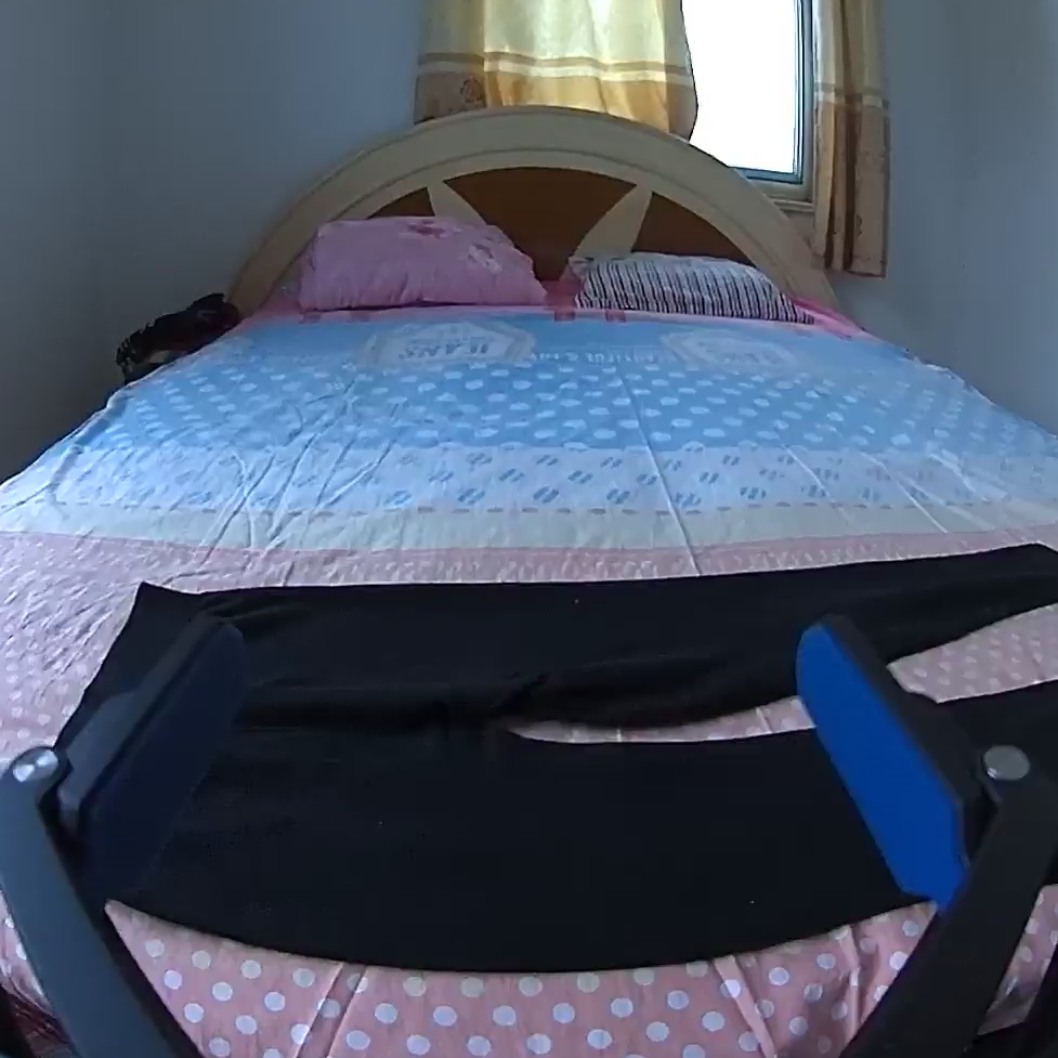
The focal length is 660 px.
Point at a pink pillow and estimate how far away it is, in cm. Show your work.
Location: (377, 263)
Edge pixels: (302, 265), (529, 259)
Apparent size = sqrt((529 - 302)**2 + (265 - 259)**2) = 227 px
Actual size ~ 56.9 cm
Depth = focal length * actual size / apparent size = 660 * 56.9 / 227 = 165.4 cm
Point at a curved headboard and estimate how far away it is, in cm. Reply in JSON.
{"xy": [564, 181], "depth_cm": 186.8}
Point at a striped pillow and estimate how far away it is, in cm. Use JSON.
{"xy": [648, 278], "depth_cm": 169.6}
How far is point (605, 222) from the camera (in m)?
1.914
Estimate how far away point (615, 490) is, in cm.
68.7
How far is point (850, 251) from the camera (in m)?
1.910
